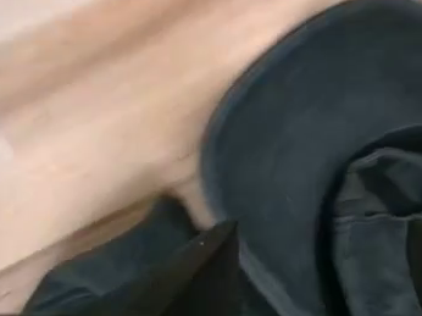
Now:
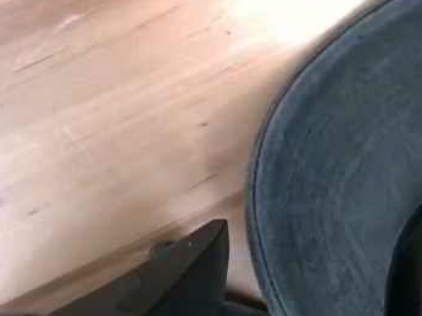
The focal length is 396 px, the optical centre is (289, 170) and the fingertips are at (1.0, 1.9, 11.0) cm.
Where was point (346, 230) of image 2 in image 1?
[279, 188]
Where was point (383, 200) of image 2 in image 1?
[307, 167]
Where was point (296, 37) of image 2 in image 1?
[237, 60]
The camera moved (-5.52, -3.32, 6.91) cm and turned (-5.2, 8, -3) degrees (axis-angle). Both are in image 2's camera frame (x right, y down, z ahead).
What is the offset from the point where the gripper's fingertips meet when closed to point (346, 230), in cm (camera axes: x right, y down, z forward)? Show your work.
Match in image 1: (279, 188)
Lens distortion: small
Without the rotation = (279, 188) rotated by (5.2, -8, 3) degrees = (223, 150)
Disparity in x = 223 - 346 = -123 px
Pixels from centre = 223 - 289 = -66 px
Depth = (focal length × move right - pixels from centre × move ahead) / disparity = (396 × (-5.52) - (-66) × 6.91) / (-123) = (-2185.92 - (-456.06)) / (-123) = -1729.86 / (-123) = 14.1 cm
Right of the camera = (x - centre x) × depth / focal length = (346 - 289) × 14.1 / 396 = 2.0 cm
Down from the camera = (y - centre y) × depth / focal length = (230 - 170) × 14.1 / 396 = 2.1 cm
Offset = (right, down, depth) - fingertips = (2.0, 2.1, 14.1) - (1.0, 1.9, 11.0) = (1.0, 0.2, 3.1) cm
Would closing now pinch that exact spot? no
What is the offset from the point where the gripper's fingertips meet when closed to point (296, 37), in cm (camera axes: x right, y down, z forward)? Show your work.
Match in image 1: (237, 60)
Lens distortion: small
Without the rotation = (237, 60) rotated by (5.2, -8, 3) degrees = (184, 12)
Disparity in x = 184 - 296 = -112 px
Pixels from centre = 184 - 289 = -105 px
Depth = (focal length × move right - pixels from centre × move ahead) / disparity = (396 × (-5.52) - (-105) × 6.91) / (-112) = (-2185.92 - (-725.55)) / (-112) = -1460.37 / (-112) = 13.0 cm
Right of the camera = (x - centre x) × depth / focal length = (296 - 289) × 13.0 / 396 = 0.2 cm
Down from the camera = (y - centre y) × depth / focal length = (37 - 170) × 13.0 / 396 = -4.4 cm
Offset = (right, down, depth) - fingertips = (0.2, -4.4, 13.0) - (1.0, 1.9, 11.0) = (-0.8, -6.3, 2.0) cm
Would closing now pinch that exact spot? no
